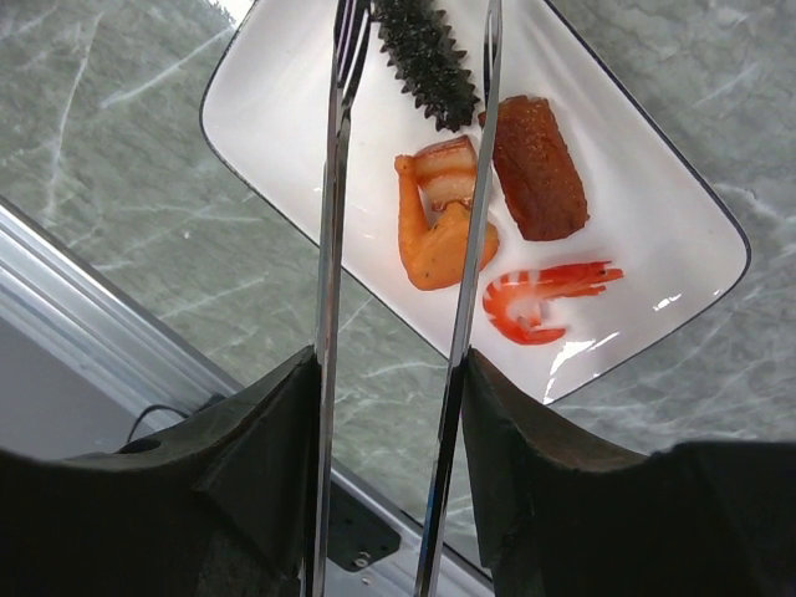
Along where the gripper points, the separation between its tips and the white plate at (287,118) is 14.4 centimetres.
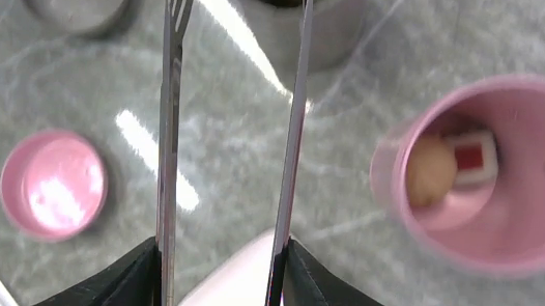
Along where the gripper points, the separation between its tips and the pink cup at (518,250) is 4.9 centimetres.
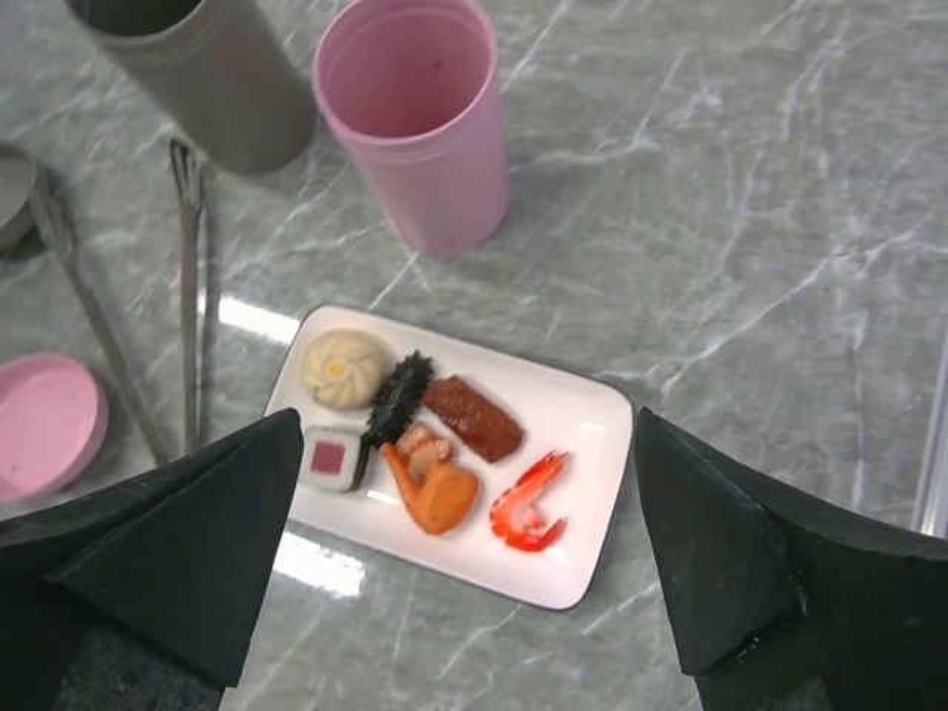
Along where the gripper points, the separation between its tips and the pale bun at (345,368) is 16.6 centimetres.
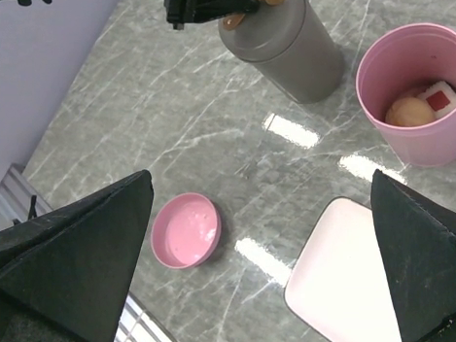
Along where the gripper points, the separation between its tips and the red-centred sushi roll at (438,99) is 24.1 centimetres.
